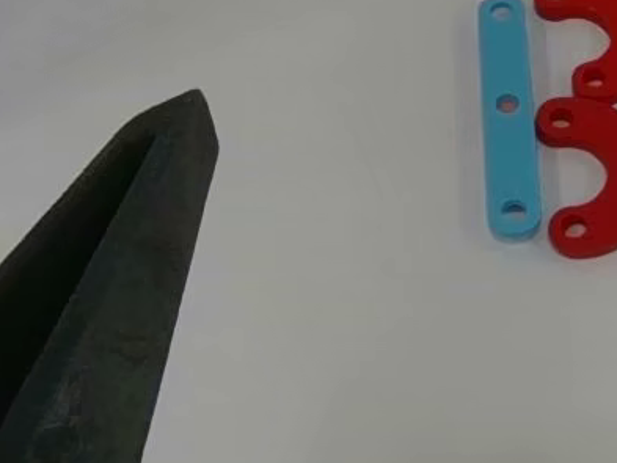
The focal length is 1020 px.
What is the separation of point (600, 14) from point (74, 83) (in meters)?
0.23

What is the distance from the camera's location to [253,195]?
16.00 inches

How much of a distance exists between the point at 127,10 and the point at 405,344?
0.718 ft

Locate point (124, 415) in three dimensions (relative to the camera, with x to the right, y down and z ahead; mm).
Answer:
(-16, 17, 101)

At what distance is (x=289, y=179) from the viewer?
1.331 feet

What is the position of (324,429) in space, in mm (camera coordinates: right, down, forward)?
(7, 65, 348)

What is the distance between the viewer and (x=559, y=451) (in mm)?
322

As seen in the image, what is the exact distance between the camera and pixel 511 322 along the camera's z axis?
34.9cm

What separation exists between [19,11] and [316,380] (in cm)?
24.4

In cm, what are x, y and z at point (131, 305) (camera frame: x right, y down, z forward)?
(-1.6, 0.7, 10.2)

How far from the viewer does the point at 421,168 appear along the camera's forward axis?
393 millimetres

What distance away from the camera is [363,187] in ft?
1.30

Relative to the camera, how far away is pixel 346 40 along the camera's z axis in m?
0.44

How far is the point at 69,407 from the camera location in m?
0.09

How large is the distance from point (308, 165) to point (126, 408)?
12.16 inches

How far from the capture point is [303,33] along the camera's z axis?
0.45 metres

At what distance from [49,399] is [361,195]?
0.31 meters
